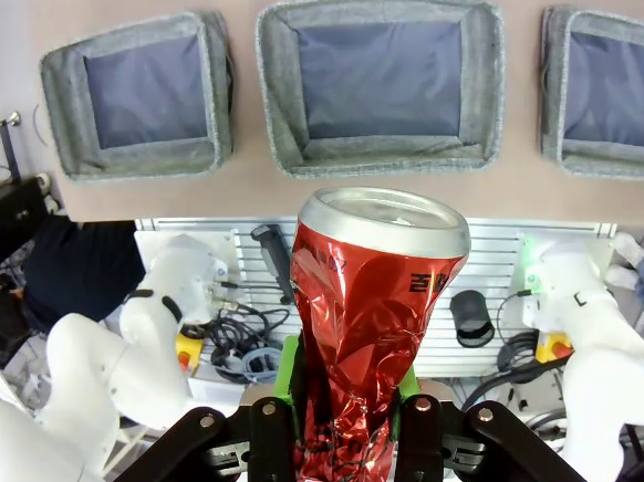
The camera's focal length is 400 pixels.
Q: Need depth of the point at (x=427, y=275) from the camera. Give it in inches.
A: Somewhere near 3.8in.
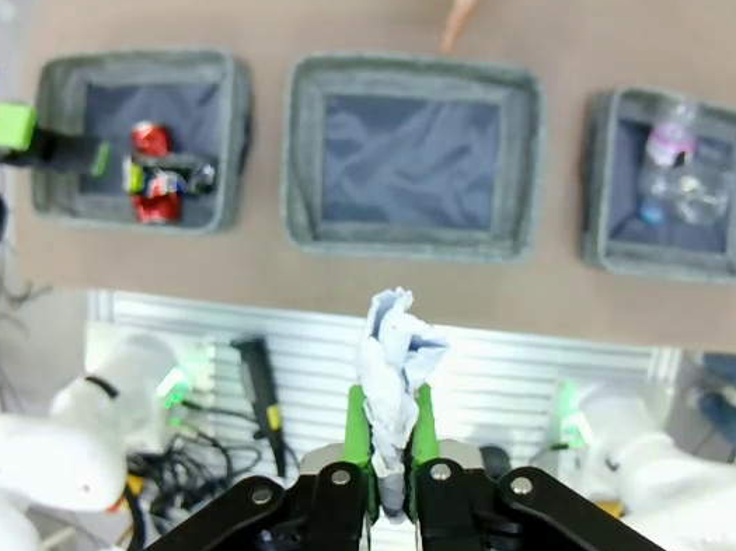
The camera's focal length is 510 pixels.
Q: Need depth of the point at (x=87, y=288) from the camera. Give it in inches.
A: Somewhere near 26.7in.
